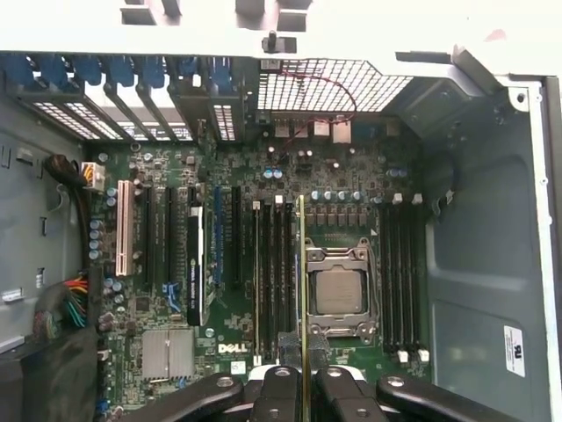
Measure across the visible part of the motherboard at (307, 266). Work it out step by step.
Physical size ≈ 30.4 cm
Edges: (105, 278), (424, 260)
Size in pixels = √((424 − 105)² + (278 − 260)²) = 320 px
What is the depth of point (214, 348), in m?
0.32
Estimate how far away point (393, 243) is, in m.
0.34
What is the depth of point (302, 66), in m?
0.23
